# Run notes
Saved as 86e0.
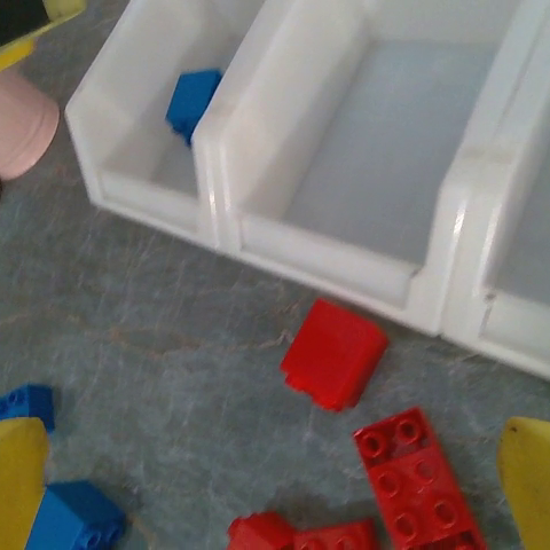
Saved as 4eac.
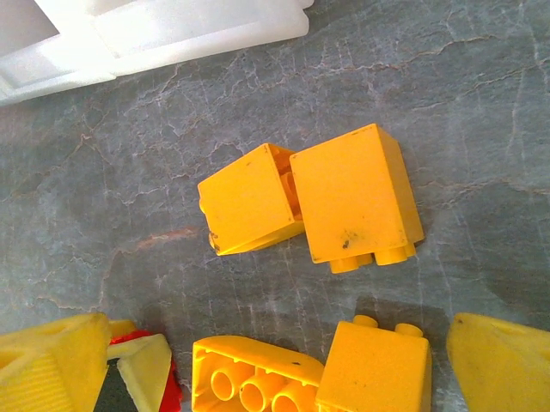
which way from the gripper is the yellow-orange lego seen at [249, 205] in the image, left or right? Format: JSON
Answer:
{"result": "left"}
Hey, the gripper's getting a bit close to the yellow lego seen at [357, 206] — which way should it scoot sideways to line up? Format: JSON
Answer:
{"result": "right"}
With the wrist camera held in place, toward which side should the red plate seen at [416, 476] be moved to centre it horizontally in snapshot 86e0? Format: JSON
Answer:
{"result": "left"}
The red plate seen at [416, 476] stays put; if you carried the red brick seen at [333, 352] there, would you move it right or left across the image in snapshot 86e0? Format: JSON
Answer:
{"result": "right"}
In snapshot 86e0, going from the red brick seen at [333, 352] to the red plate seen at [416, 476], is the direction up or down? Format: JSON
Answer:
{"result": "down"}
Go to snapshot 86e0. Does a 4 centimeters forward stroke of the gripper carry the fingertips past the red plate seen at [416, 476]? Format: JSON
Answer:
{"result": false}
